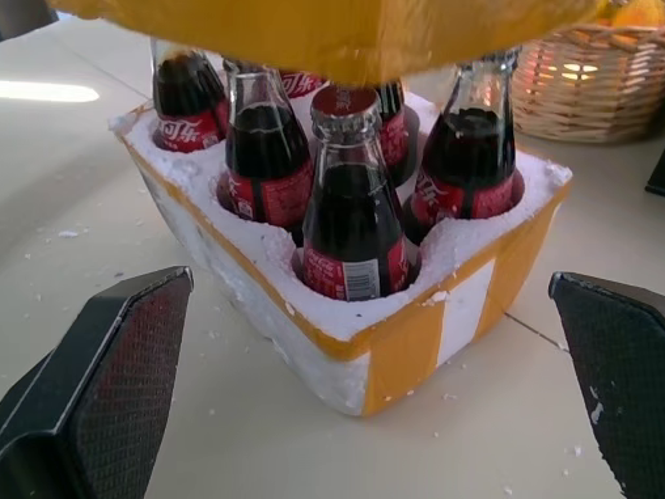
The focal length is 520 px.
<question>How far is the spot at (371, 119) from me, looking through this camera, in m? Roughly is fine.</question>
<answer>0.20</answer>
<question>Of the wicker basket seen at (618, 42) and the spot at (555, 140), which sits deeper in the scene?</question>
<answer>spot at (555, 140)</answer>
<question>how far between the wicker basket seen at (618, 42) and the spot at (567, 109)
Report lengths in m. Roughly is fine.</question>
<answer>0.06</answer>
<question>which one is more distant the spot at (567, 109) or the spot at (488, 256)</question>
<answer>spot at (567, 109)</answer>
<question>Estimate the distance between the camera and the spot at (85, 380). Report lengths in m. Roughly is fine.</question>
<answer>0.06</answer>
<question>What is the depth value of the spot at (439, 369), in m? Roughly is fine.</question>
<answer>0.32</answer>
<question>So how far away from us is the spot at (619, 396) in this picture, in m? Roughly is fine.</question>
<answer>0.08</answer>
